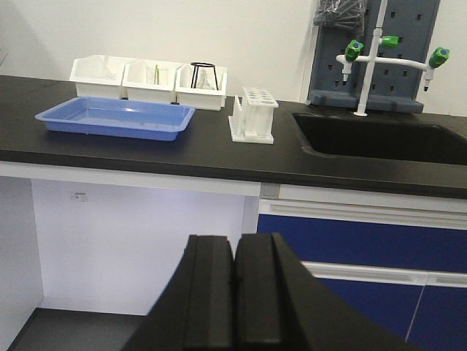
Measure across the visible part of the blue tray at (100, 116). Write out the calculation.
Actual size ≈ 32.8 cm
Edges: (44, 111), (187, 124)
Size in pixels = √((187 - 44)² + (124 - 111)²) = 144 px
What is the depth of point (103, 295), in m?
1.259
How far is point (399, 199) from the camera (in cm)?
73.1
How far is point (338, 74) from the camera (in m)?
1.329
